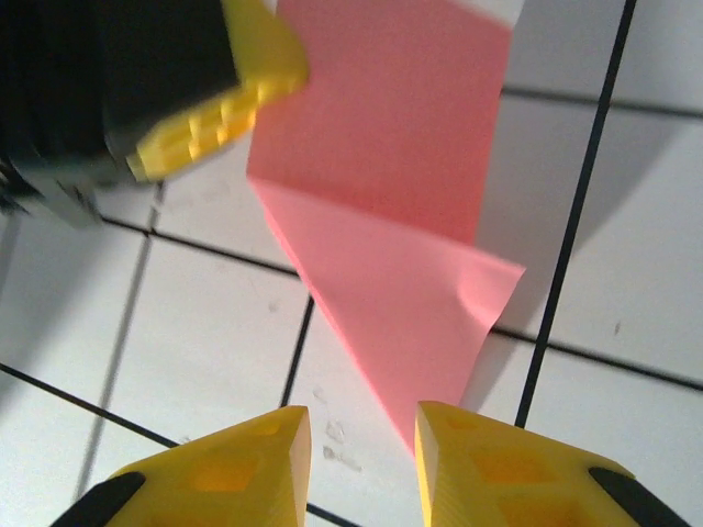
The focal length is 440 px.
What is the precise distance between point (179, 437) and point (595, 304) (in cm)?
20.1

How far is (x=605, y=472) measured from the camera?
0.202ft

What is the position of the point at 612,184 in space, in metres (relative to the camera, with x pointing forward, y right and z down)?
(0.171, 0.104, -0.033)

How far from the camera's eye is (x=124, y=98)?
0.105 m

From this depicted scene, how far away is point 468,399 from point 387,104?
0.395 feet

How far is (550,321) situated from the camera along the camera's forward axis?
17.3 centimetres

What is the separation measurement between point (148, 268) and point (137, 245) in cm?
1.5

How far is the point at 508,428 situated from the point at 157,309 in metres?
0.199

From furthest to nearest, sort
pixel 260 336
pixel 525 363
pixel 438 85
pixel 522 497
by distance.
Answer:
pixel 260 336 → pixel 525 363 → pixel 438 85 → pixel 522 497

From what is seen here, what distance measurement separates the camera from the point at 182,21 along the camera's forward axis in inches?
4.33

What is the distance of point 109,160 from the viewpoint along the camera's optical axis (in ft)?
0.350

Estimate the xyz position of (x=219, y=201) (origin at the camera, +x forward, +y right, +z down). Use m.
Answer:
(0.221, -0.067, -0.034)

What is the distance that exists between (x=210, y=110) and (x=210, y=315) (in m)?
0.126

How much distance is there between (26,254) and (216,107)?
0.697 feet

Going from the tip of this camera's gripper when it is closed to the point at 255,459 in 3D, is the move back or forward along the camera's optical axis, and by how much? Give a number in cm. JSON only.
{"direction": "back", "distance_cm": 2.5}

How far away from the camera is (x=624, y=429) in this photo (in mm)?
163

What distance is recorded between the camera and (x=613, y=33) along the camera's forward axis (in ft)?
0.575

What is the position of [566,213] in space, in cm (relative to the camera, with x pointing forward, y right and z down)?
(17.5, 8.7, -2.2)

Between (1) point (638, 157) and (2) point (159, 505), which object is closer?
(2) point (159, 505)

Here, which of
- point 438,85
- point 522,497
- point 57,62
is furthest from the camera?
point 438,85

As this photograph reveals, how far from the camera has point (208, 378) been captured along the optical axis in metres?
0.215

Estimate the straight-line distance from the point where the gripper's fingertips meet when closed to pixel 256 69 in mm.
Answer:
96

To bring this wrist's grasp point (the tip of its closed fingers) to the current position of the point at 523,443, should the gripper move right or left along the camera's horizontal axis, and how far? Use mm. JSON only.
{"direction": "right", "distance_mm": 26}

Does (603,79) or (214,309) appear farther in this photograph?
(214,309)

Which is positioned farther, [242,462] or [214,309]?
[214,309]

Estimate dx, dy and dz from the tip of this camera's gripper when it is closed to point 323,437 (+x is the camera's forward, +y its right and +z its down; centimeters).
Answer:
(10.3, -1.5, 4.2)

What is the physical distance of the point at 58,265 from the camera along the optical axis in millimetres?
248
